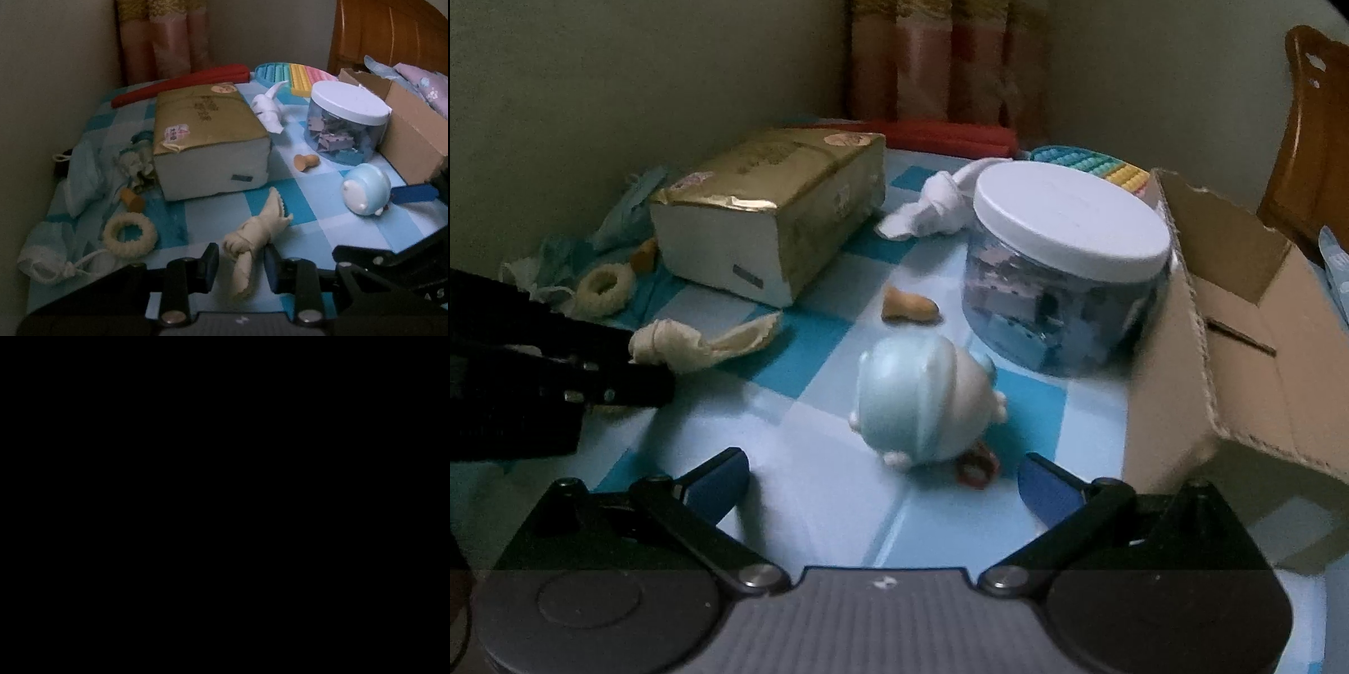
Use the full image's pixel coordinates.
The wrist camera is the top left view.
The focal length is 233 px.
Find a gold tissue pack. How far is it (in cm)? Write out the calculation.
Position in the image: (207, 138)
Opposite edges: (153, 146), (268, 134)
Size in pixels = sqrt((268 - 153)^2 + (146 - 134)^2) = 116 px
Real size: about 9.0 cm
Distance from the camera = focal length * real size / size in pixels = 233 * 9.0 / 116 = 18.1 cm
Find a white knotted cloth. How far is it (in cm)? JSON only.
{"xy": [269, 109], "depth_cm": 27.8}
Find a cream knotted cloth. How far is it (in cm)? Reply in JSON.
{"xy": [250, 242], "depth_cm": 13.8}
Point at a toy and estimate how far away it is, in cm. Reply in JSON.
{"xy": [365, 191], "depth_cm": 17.3}
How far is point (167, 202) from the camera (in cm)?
20.1
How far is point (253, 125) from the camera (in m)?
0.18
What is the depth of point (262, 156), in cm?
18.9
